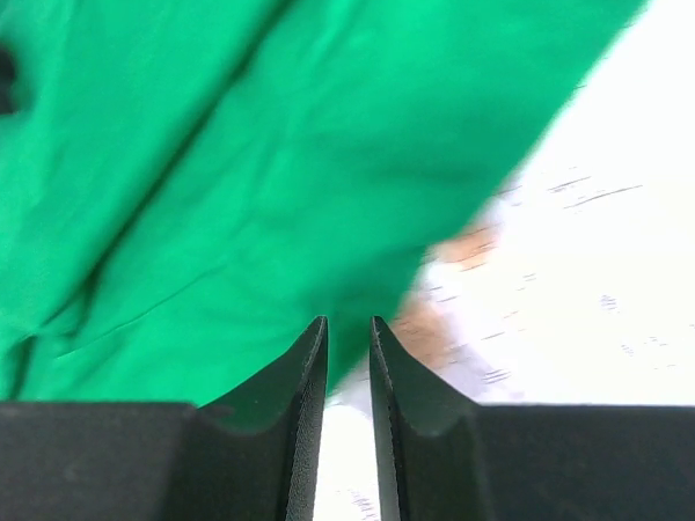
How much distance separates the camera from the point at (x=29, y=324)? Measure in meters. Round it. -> 0.20 meters
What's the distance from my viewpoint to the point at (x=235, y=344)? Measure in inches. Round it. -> 7 inches
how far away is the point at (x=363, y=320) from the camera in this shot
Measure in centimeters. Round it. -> 16 centimeters
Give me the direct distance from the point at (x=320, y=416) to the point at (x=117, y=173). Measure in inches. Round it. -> 5 inches
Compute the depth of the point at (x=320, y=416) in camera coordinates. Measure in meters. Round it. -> 0.13 meters
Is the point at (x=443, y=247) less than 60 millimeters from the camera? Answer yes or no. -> no
